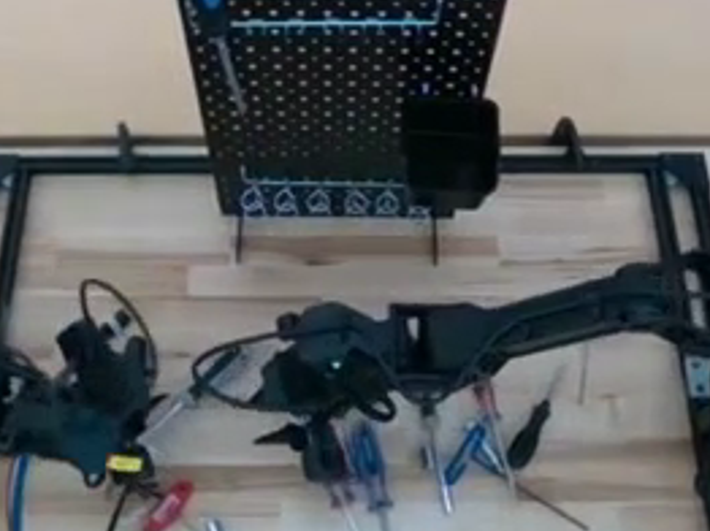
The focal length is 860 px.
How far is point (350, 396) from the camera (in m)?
0.860
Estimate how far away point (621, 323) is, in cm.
70.4
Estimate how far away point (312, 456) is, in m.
0.852
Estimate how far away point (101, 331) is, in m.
0.935
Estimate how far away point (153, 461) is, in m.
0.914
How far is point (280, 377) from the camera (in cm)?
83.0
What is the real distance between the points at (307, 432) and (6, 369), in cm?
30.1
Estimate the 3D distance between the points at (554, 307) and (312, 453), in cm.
27.8
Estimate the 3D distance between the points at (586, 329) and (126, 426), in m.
0.486
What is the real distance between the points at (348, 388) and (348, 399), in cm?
1.5
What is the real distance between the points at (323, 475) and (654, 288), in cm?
35.7
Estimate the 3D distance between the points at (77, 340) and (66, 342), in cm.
2.0
